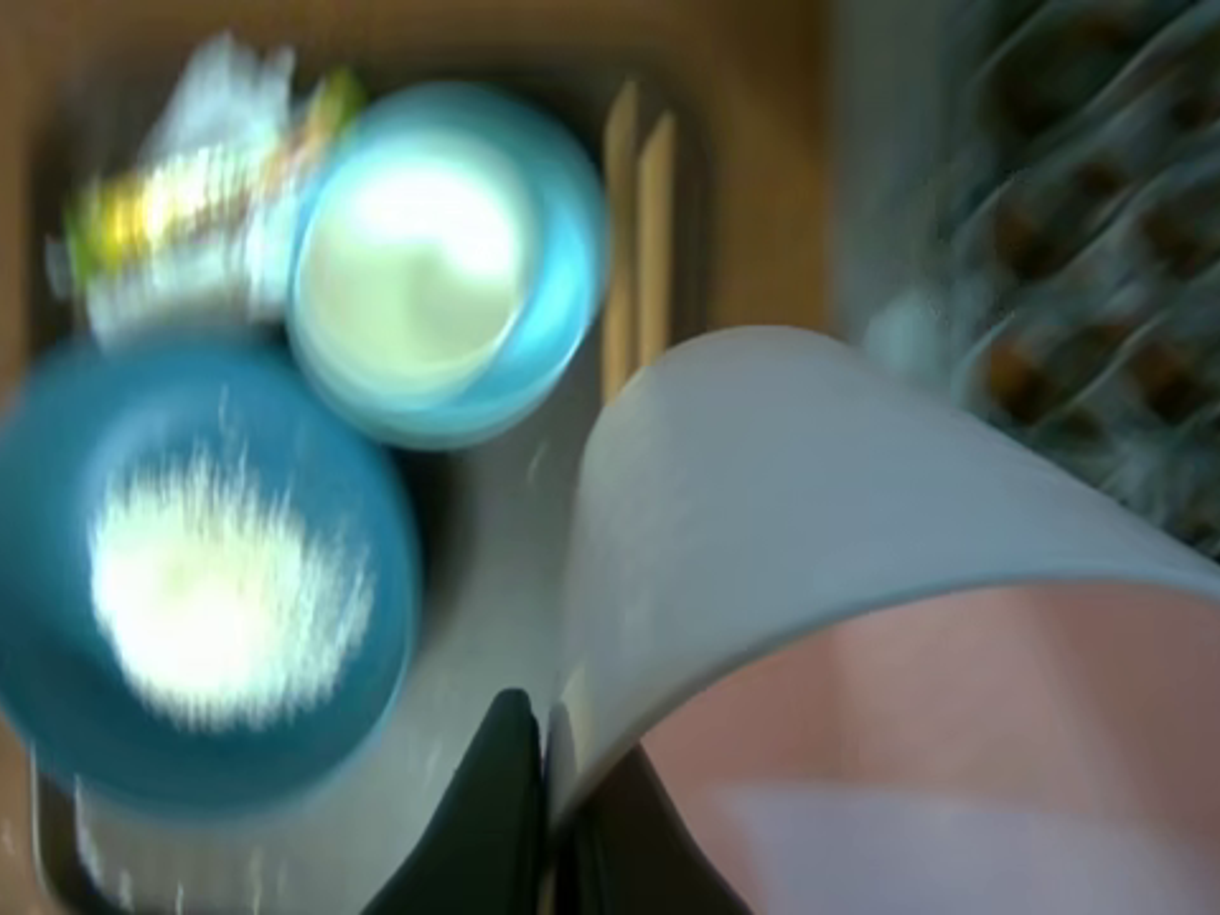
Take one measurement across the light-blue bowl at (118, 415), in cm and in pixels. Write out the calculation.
Physical span ≈ 19.9 cm
Opposite edges: (186, 339), (186, 817)
Span in the image = 817 - 339 = 478 px
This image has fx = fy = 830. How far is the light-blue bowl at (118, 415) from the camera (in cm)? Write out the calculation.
Depth = focal length · physical span / span in the image = 830 · 19.9 / 478 = 34.6 cm
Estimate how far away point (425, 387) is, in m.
0.30
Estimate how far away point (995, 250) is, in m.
0.32
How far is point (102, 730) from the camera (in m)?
0.36
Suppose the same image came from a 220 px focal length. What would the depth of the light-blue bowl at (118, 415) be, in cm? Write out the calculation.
Depth = focal length · physical span / span in the image = 220 · 19.9 / 478 = 9.2 cm
